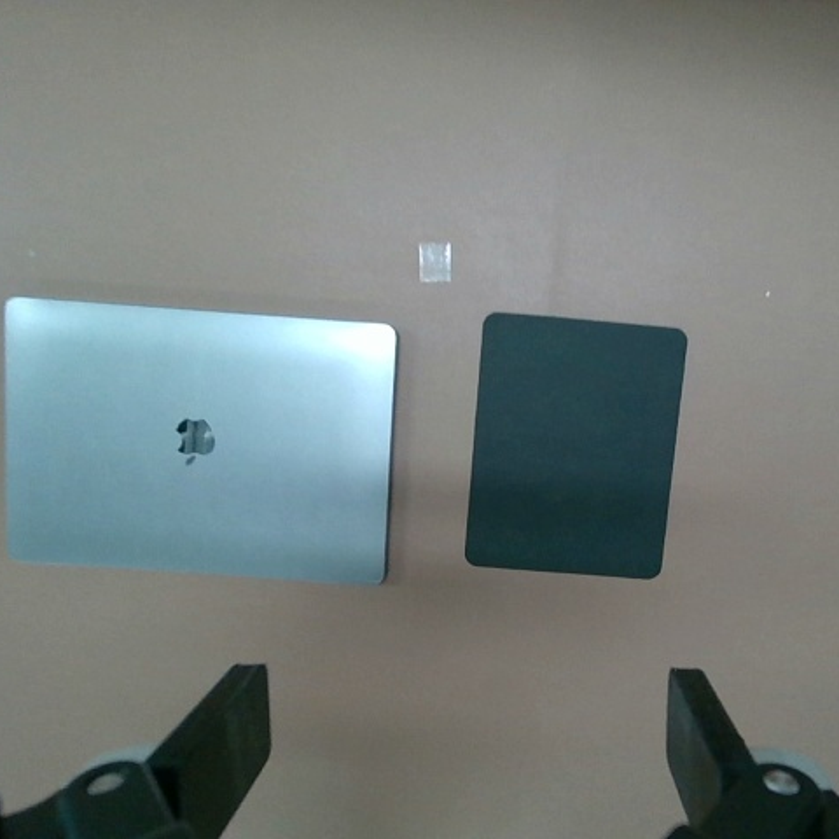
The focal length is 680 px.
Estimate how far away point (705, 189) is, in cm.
52.8
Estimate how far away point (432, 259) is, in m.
0.53
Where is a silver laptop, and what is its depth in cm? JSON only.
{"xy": [182, 441], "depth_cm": 53.4}
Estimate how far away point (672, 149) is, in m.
0.52
